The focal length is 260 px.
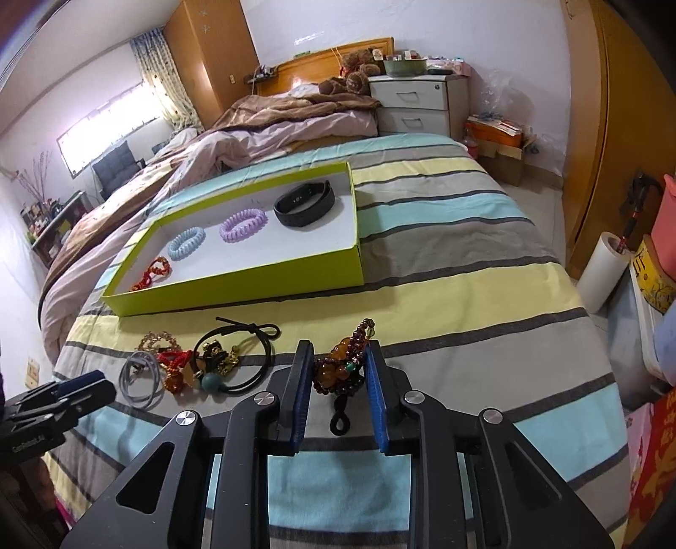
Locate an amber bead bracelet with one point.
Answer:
(342,368)

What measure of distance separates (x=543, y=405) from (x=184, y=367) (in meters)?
0.213

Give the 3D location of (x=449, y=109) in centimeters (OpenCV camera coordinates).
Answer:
(50.6, -77.8, 88.8)

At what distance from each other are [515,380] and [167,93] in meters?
3.254

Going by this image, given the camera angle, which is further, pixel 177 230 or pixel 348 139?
pixel 348 139

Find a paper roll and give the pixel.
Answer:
[600,270]

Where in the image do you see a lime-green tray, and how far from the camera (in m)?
[237,292], 0.182 m

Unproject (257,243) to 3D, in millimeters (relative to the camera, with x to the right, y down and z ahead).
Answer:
(-75, -38, 239)

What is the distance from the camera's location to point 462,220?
0.198m

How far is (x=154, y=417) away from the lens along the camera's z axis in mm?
134

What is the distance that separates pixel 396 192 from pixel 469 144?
3.780ft

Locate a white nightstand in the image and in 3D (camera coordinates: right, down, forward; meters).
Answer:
[418, 106], at (0.379, -0.810, 0.943)

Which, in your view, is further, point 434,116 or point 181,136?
point 181,136

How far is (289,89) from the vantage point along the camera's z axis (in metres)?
1.734

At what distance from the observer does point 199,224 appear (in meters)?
0.304

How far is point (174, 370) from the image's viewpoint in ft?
0.453

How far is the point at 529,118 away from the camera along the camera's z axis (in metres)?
0.899

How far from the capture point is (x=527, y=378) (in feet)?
0.347

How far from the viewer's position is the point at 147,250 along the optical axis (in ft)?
0.918

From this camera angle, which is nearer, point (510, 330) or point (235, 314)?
point (510, 330)

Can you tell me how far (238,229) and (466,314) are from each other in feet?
0.728
